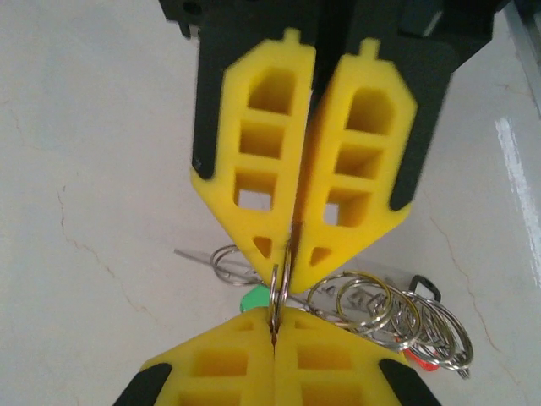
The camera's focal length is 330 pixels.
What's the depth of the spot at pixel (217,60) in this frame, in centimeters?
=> Approximately 7.3 cm.
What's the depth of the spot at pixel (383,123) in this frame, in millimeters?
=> That's 79 mm.
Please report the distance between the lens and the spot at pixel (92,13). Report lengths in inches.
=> 18.6 in from the camera.
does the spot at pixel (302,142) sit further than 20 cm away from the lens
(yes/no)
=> no
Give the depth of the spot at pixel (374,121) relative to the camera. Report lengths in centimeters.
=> 8.1 cm from the camera.
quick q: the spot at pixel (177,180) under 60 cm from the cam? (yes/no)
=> yes
